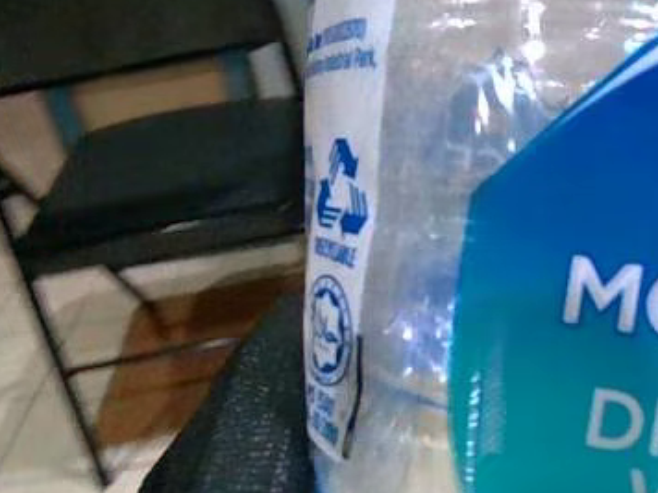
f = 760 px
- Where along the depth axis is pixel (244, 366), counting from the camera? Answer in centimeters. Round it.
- 7 cm
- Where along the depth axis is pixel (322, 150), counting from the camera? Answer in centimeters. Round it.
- 7 cm
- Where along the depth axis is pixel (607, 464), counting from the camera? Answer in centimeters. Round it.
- 6 cm
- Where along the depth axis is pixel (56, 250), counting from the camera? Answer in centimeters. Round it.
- 100 cm
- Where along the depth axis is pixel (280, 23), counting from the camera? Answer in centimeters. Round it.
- 87 cm
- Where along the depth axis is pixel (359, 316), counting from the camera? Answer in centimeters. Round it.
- 6 cm
